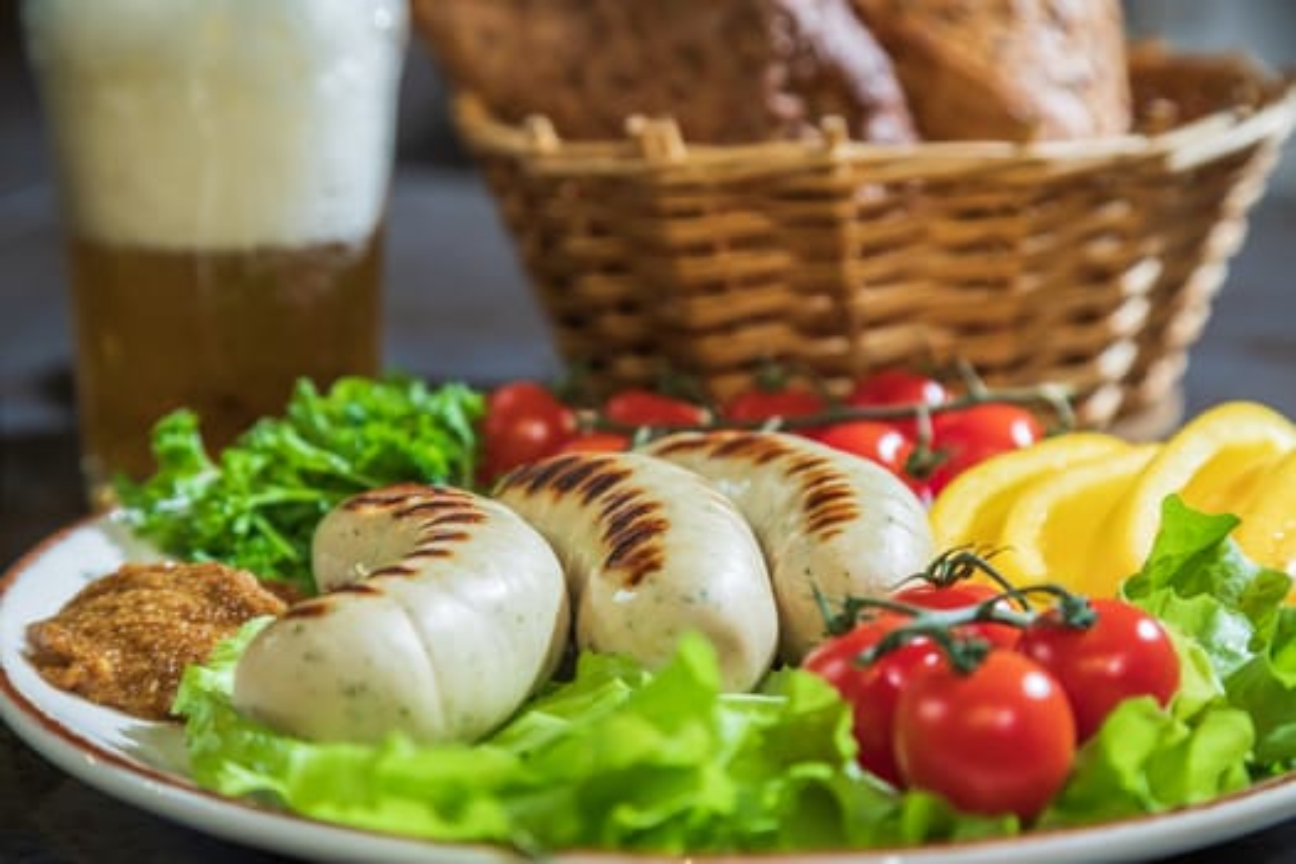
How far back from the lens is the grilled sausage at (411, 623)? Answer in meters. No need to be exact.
The grilled sausage at (411, 623) sits about 0.60 meters away.
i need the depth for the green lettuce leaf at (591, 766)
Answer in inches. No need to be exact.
Maybe 22 inches.
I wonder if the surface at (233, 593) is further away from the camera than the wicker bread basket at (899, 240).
No
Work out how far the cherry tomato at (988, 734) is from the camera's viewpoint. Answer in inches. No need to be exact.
Roughly 22 inches.
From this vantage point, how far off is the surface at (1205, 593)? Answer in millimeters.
I'd say 669 millimeters.
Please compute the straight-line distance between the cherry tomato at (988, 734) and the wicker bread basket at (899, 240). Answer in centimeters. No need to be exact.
Roughly 34 centimeters in a straight line.
